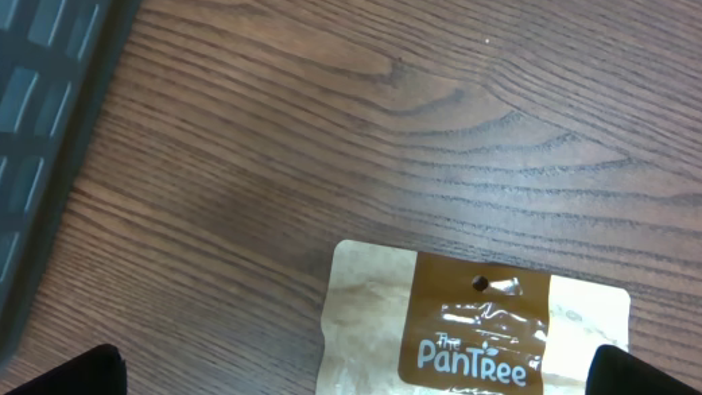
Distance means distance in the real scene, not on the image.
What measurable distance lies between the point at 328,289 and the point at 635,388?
0.17 metres

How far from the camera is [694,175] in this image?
0.23m

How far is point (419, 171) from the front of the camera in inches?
9.20

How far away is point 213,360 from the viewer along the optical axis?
244mm

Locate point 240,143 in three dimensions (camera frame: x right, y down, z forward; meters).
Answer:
(-0.060, -0.029, 0.240)

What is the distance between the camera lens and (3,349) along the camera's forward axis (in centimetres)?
23.7

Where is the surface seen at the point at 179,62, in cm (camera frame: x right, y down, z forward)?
(-9.3, -7.3, 24.0)

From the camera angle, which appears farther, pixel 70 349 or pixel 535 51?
pixel 70 349

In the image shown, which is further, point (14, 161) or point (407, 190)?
point (407, 190)

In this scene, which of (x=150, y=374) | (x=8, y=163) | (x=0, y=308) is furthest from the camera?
(x=150, y=374)

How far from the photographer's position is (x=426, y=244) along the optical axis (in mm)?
234

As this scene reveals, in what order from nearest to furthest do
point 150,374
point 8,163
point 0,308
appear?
point 8,163, point 0,308, point 150,374

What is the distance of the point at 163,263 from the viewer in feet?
0.80

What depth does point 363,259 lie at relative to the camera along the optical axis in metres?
0.24

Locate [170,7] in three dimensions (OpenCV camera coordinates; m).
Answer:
(-0.098, -0.103, 0.240)

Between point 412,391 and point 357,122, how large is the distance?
141 millimetres

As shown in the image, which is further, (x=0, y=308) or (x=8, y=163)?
(x=0, y=308)

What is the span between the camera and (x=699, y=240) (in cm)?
22.5

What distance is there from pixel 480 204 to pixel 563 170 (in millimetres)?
46

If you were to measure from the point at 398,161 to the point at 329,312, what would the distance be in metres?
0.09

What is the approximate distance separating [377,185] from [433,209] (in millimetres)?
32

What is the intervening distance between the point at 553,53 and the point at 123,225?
0.821 ft

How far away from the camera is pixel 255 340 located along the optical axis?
0.24 meters
